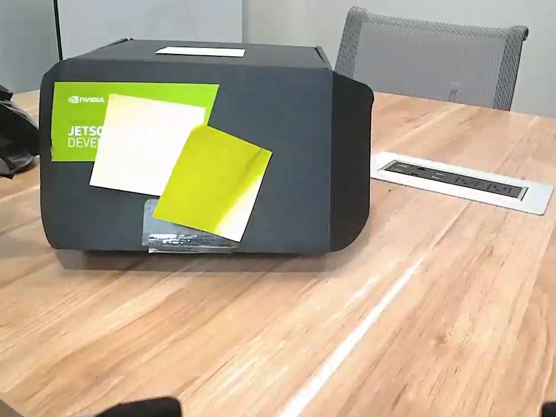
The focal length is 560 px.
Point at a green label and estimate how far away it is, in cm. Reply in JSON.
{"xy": [80, 103], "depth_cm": 43.4}
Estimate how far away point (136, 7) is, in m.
2.46
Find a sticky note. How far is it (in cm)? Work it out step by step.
Pixel: (214, 182)
Edges: (195, 229), (234, 136)
Apparent size = √((234 − 195)² + (229 − 136)²) = 101 px
Real size ≈ 8.1 cm
Depth = focal length × real size / apparent size = 560 × 8.1 / 101 = 44.9 cm
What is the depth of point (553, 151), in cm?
91.9
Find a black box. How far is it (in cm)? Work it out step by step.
Pixel: (281, 99)
Edges: (41, 145), (369, 147)
Apparent size = √((369 − 41)² + (147 − 145)²) = 328 px
Real size ≈ 27.6 cm
Depth = focal length × real size / apparent size = 560 × 27.6 / 328 = 47.1 cm
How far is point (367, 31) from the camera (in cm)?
136.0
